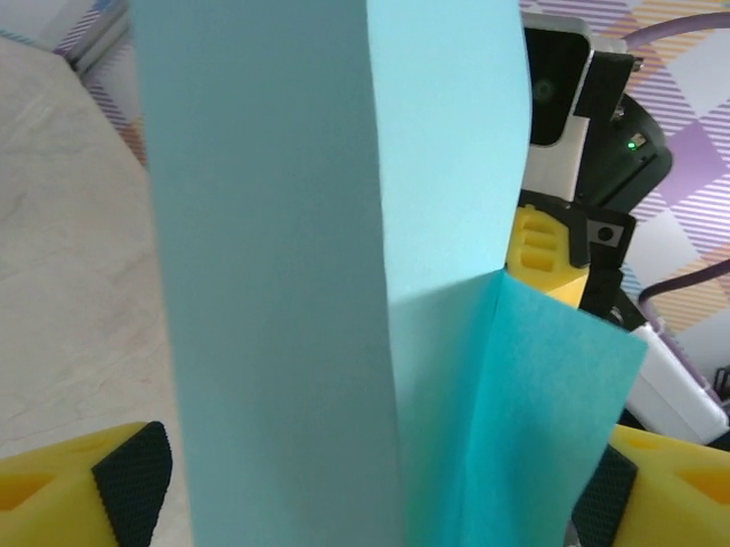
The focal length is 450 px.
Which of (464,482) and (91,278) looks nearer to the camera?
(464,482)

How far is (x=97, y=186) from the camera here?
0.574 meters

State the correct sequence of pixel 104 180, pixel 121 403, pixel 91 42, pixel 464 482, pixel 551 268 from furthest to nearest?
pixel 91 42, pixel 104 180, pixel 121 403, pixel 551 268, pixel 464 482

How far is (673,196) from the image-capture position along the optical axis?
0.635m

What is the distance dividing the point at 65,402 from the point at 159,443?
364 mm

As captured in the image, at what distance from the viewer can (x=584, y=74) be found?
15.9 centimetres

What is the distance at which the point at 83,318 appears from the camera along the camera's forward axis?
442 mm

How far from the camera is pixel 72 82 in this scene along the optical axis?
0.664m

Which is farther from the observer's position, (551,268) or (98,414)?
(98,414)

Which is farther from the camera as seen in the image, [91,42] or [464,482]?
[91,42]

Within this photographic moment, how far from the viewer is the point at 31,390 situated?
36.0 centimetres

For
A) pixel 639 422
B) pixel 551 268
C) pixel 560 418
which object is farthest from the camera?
pixel 639 422

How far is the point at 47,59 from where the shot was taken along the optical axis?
64.4 centimetres

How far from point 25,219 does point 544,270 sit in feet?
1.665

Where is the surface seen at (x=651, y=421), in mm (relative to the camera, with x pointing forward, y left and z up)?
(366, -242, -121)

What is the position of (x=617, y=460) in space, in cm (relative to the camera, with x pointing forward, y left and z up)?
(7.3, -4.3, -3.1)

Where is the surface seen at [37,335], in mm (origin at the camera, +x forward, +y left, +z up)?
(391, 283, -53)

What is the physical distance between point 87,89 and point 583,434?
2.893ft

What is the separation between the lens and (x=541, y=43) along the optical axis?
15.9 centimetres

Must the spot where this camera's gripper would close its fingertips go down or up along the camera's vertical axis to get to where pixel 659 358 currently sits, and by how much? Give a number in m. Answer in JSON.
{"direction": "down", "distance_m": 0.028}

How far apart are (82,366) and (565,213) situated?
428 mm

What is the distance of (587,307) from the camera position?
7.42 inches

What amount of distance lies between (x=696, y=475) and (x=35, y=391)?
43.6 cm

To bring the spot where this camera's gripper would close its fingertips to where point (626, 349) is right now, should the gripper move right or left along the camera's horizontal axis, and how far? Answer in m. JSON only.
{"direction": "right", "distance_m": 0.039}

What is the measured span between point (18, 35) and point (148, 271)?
40.6 cm

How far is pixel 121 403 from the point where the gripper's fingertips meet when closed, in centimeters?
40.8

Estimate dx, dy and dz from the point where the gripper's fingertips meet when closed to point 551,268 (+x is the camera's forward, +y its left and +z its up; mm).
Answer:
(43, -58, 37)
